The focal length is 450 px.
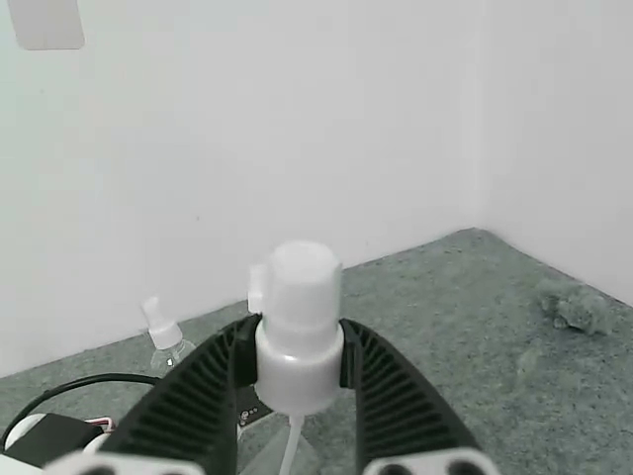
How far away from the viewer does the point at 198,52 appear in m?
0.45

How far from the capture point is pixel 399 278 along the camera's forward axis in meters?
0.57

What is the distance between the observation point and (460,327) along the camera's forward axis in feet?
1.57

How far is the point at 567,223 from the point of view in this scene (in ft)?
1.83

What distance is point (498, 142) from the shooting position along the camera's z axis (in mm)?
605

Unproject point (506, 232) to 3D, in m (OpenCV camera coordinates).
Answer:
(0.279, -0.004, 0.646)

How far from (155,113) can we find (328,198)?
0.23 m

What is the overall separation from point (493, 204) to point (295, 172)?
1.006ft

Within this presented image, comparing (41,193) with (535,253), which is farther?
(535,253)

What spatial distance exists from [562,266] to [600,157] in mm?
155

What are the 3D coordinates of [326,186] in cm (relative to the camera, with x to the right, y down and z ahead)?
(1.8, -6.1, 56.0)

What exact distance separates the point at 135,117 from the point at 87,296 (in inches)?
8.17

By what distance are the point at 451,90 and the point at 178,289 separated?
1.383 ft

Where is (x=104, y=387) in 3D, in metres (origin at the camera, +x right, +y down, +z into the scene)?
(-0.213, 0.156, 0.458)

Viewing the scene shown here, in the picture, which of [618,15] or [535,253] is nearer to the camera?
[618,15]

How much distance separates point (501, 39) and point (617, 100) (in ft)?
0.52

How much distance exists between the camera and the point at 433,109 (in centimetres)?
57.4

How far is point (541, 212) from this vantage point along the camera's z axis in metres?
0.58

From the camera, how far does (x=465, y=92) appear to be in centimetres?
58.1

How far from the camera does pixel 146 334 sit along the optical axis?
530 millimetres
